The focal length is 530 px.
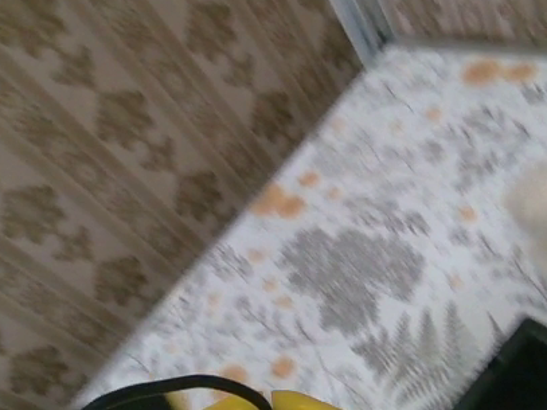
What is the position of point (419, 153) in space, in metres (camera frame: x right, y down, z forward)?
(0.146, -0.050, 0.528)

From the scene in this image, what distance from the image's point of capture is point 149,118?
1.936 feet

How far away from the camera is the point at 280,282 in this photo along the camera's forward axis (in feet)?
1.697

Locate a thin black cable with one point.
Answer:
(148, 391)

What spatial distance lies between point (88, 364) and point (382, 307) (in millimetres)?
393

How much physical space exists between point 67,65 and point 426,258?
0.391m

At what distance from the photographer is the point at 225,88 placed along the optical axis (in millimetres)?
633

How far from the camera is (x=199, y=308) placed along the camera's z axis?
1.812 ft

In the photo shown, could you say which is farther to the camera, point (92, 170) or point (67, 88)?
point (92, 170)

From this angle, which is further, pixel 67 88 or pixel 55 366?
pixel 55 366

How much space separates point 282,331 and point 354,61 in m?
0.420

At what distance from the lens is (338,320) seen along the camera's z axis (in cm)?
45.5

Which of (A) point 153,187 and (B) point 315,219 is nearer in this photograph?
(B) point 315,219

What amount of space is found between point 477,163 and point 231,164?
0.305 m

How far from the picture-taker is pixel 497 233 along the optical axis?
42.7 cm

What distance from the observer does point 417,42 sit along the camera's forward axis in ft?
2.194

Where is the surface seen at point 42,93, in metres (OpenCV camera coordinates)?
(-0.230, -0.111, 0.516)

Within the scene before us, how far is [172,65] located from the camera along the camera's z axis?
0.586 m
